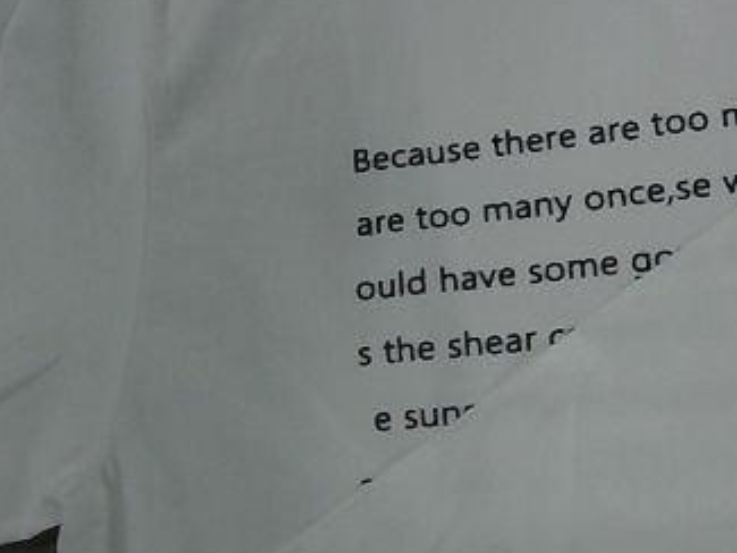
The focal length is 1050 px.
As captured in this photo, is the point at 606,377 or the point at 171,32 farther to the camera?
the point at 171,32

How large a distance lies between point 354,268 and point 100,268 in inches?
3.71

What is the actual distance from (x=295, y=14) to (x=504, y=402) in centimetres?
16.0

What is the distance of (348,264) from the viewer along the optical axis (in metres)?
0.370

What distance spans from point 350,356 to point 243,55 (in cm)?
11.8

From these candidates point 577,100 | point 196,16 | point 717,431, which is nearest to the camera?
point 717,431

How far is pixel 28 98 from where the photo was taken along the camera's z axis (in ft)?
1.319

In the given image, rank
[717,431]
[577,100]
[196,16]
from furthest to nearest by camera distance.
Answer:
[196,16], [577,100], [717,431]

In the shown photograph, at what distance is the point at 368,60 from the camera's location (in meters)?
0.377

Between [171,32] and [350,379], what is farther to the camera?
[171,32]

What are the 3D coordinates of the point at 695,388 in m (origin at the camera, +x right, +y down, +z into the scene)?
(0.107, 0.037, 0.340)

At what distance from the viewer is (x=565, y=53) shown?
1.192 feet

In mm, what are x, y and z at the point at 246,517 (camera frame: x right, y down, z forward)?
(-42, 83, 366)

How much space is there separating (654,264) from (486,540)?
108mm

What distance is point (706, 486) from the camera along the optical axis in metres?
0.335

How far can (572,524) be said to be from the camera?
1.123 feet

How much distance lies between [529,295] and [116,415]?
152 millimetres

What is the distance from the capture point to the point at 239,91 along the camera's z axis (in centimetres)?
38.6

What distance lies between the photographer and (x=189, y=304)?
0.380 m

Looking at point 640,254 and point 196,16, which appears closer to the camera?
point 640,254

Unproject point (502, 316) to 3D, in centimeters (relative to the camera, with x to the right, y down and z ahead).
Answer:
(4.6, 1.4, 35.7)

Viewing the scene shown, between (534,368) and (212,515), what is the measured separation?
0.402 ft

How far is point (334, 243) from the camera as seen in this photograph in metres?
0.372
